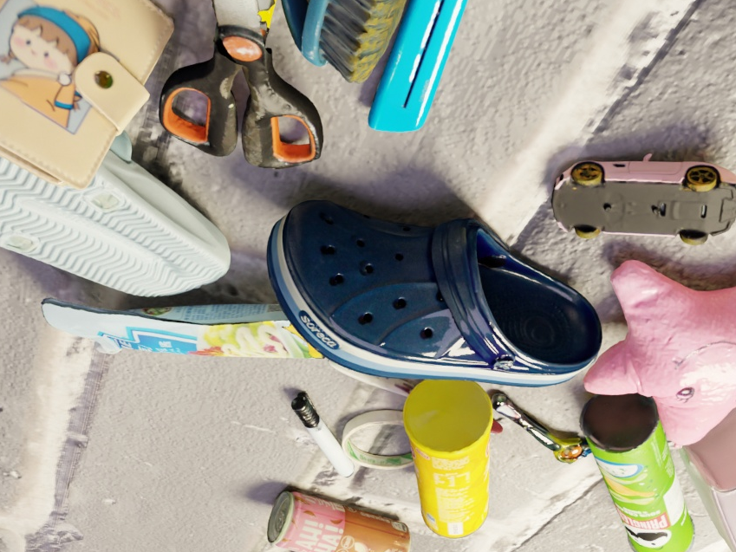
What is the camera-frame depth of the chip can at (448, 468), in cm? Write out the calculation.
Edge pixels: (448, 380), (448, 537)
Real size parallel to the image plane ≈ 14.1 cm
Size in pixels = 537 - 380 = 157 px
Focal length ≈ 800 px
Distance = focal length * real size / size in pixels = 800 * 14.1 / 157 = 71.8 cm
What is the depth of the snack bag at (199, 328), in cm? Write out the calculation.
Edge pixels: (52, 327), (298, 332)
Real size parallel to the image plane ≈ 18.4 cm
Size in pixels = sqrt((298 - 52)^2 + (332 - 327)^2) = 246 px
Distance = focal length * real size / size in pixels = 800 * 18.4 / 246 = 59.8 cm
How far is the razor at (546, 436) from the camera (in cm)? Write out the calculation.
Edge pixels: (489, 395), (590, 452)
Real size parallel to the image plane ≈ 10.9 cm
Size in pixels = sqrt((590 - 489)^2 + (452 - 395)^2) = 116 px
Distance = focal length * real size / size in pixels = 800 * 10.9 / 116 = 75.2 cm
